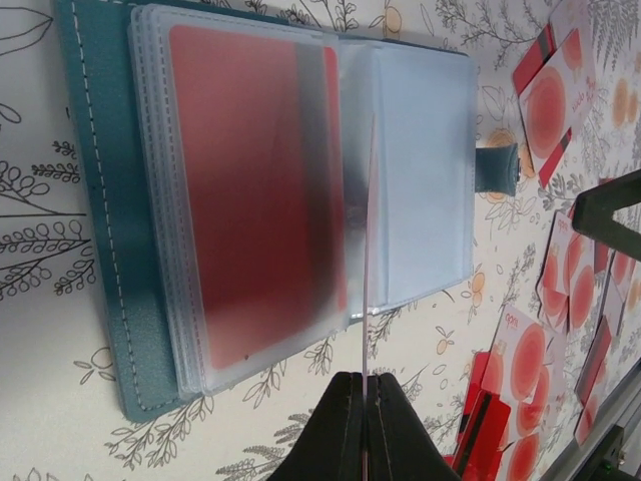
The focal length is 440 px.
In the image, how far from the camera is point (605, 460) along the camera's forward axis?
0.451m

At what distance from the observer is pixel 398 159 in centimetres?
15.3

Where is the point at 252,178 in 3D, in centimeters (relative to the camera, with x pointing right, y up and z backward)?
(-1.8, 1.6, -11.8)

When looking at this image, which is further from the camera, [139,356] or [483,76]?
[483,76]

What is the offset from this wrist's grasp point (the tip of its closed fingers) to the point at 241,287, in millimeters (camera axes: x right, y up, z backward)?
(-31, 22, -25)

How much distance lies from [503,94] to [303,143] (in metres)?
0.146

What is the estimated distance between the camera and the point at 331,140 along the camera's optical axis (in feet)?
0.439

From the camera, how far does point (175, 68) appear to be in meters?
0.100

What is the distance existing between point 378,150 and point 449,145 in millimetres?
39

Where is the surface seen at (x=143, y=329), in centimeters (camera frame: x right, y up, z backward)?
(-4.3, -2.2, -11.1)

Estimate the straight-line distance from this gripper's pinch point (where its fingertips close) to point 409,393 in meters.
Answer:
0.120

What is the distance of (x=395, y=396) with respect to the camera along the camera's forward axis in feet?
0.254

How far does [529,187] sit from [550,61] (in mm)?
76

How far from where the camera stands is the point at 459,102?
17.0 centimetres

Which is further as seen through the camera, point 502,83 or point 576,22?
point 576,22

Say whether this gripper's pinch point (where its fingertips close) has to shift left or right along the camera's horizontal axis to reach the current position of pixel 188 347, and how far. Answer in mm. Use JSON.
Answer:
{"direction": "left", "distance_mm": 43}

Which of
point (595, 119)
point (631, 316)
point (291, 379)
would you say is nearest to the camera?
point (291, 379)

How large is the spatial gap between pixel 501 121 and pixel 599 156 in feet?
0.564

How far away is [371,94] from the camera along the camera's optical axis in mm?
141

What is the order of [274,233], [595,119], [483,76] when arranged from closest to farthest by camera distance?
[274,233]
[483,76]
[595,119]

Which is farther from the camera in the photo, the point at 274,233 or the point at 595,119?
the point at 595,119

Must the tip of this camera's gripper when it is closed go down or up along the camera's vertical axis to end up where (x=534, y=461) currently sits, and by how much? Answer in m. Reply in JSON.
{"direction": "down", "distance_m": 0.144}

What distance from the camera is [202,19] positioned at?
0.103 meters

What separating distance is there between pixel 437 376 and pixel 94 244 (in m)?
0.173

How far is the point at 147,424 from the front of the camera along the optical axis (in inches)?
4.86

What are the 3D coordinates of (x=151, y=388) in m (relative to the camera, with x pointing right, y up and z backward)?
(-0.043, -0.038, -0.114)

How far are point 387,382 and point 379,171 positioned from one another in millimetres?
83
